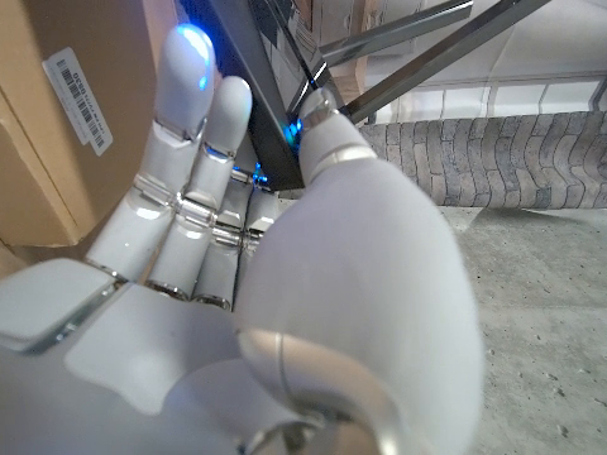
Operator: What's the distance to the point at [495, 283] from the camera position? Roughly is fine. Use a full sentence.
Robot: Along the camera's viewing axis, the point at [495, 283] is 473 mm out.
Operator: What's the z-distance of the point at [30, 22] from the camera? Roughly is fine. Use a full sentence.
Robot: The picture puts the point at [30, 22] at a depth of 138 mm.
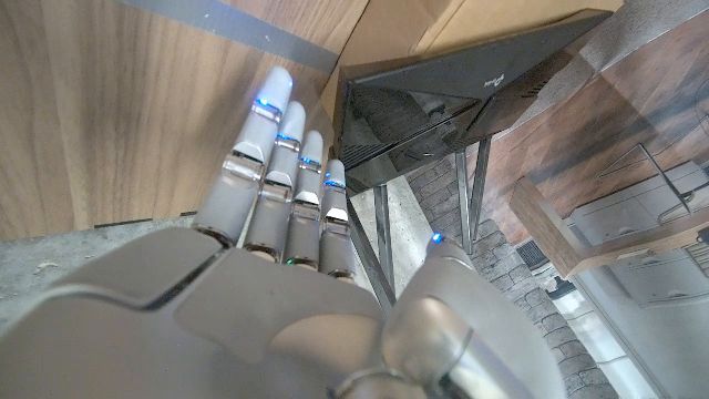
Operator: What's the distance to the point at [633, 114] from the camera position? Roughly is fine. Use a full sentence.
Robot: Along the camera's viewing axis, the point at [633, 114] is 337 mm out.
Operator: What's the z-distance of the point at [554, 164] from the camera? Roughly is fine. Use a full sentence.
Robot: The picture puts the point at [554, 164] at a depth of 409 mm.
